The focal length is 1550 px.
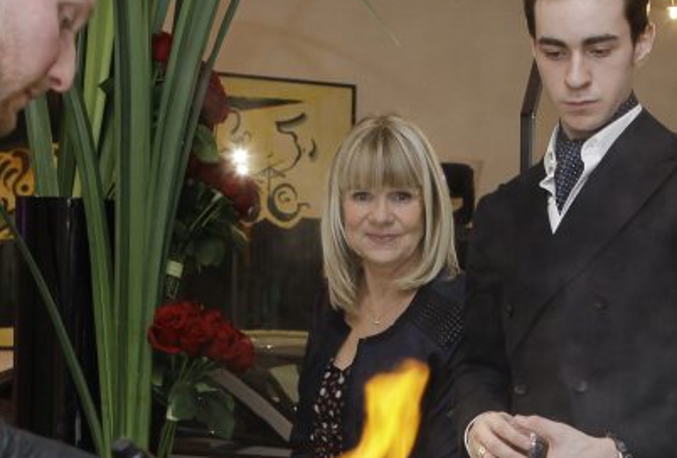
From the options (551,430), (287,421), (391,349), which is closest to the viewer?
(551,430)

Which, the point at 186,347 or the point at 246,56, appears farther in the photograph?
the point at 246,56

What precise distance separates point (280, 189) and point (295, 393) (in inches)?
147

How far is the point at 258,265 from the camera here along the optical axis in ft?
26.6

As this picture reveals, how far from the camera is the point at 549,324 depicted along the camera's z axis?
2.52m

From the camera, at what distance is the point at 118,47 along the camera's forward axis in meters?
2.47

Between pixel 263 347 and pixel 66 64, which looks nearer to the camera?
pixel 66 64

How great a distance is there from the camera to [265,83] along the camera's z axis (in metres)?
8.10

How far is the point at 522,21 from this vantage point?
8.84 meters

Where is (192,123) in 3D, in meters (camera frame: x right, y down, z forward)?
(-0.24, -0.17, 2.54)

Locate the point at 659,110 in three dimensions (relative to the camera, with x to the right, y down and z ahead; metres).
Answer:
(1.91, -0.71, 9.37)

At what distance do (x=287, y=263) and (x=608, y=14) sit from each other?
573 cm

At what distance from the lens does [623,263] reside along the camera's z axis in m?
2.47

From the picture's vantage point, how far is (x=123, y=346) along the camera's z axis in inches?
97.0

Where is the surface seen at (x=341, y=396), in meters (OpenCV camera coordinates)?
(0.00, 0.32, 2.96)

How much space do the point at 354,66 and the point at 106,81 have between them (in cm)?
594

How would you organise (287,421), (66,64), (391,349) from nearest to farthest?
1. (66,64)
2. (391,349)
3. (287,421)

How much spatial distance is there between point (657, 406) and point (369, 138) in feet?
3.32

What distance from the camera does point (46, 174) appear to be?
8.55 ft

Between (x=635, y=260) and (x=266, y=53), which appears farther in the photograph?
(x=266, y=53)

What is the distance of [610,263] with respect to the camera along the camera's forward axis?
8.12 feet

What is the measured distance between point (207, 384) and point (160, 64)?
1.76ft

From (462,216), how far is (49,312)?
17.3 ft
